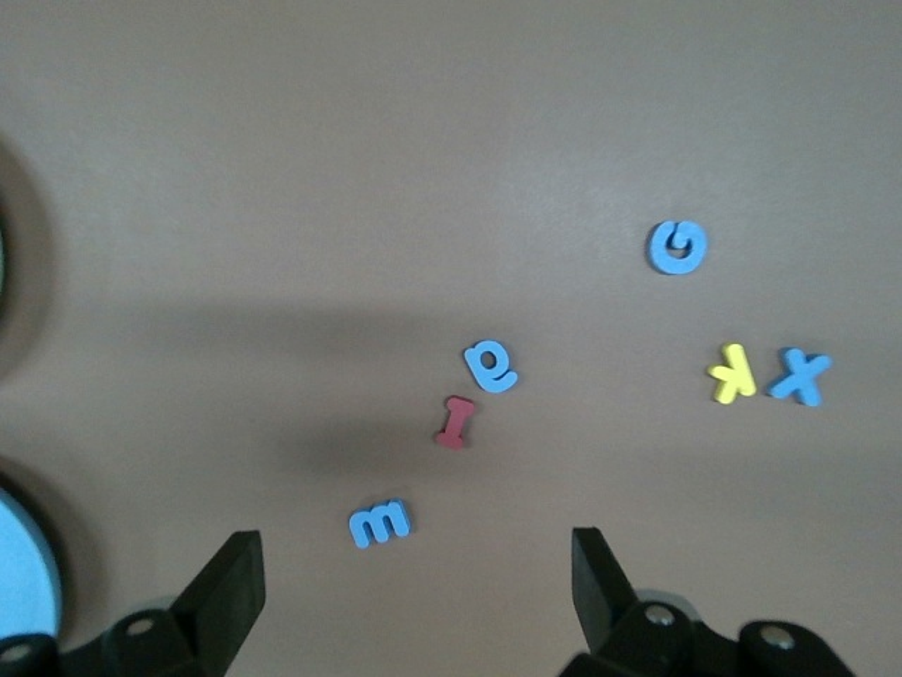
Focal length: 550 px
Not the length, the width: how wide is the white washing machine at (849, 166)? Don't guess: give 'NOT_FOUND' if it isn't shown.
NOT_FOUND
